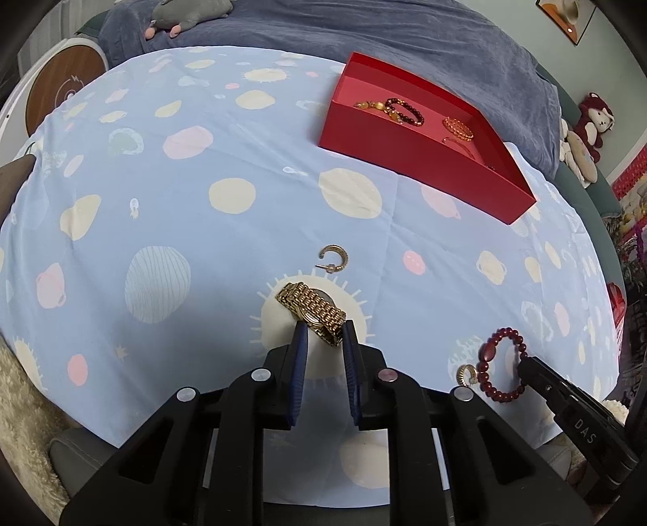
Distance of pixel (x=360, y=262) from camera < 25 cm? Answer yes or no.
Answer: Yes
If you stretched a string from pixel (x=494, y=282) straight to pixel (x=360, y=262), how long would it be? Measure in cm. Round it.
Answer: Straight line: 13 cm.
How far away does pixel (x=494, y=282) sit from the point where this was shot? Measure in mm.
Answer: The camera is 186 mm from pixel (x=494, y=282).
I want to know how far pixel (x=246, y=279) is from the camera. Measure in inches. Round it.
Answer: 5 in or so.
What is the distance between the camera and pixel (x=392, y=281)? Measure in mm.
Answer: 161 mm from the camera.
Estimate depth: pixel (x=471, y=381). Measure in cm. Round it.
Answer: About 14 cm from the camera.
